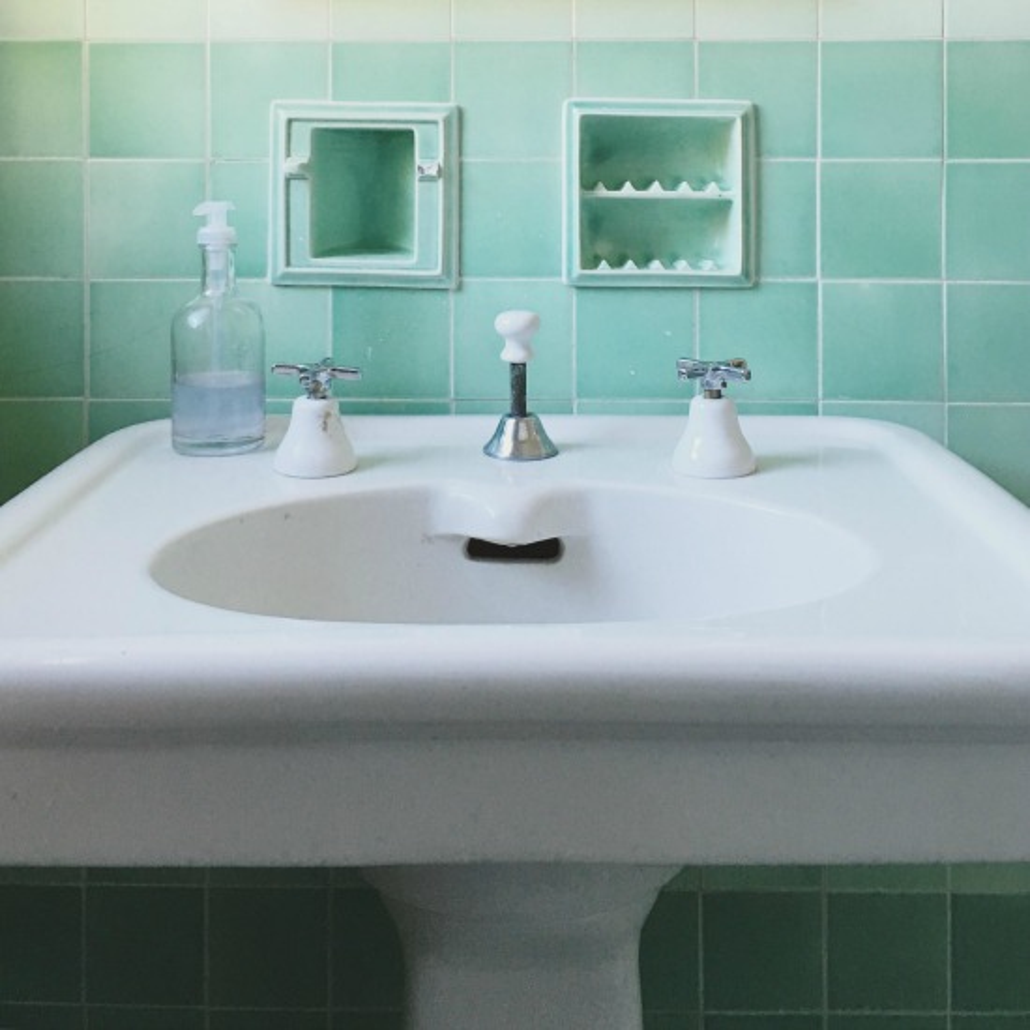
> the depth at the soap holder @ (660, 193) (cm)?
approx. 169cm
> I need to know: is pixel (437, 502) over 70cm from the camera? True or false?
true
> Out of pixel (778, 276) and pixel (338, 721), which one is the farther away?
pixel (778, 276)
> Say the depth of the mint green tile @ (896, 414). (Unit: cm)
approx. 173cm
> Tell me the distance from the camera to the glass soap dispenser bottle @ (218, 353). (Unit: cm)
approx. 162cm
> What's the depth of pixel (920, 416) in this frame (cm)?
approx. 173cm
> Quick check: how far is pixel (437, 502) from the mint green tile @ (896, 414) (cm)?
approx. 44cm
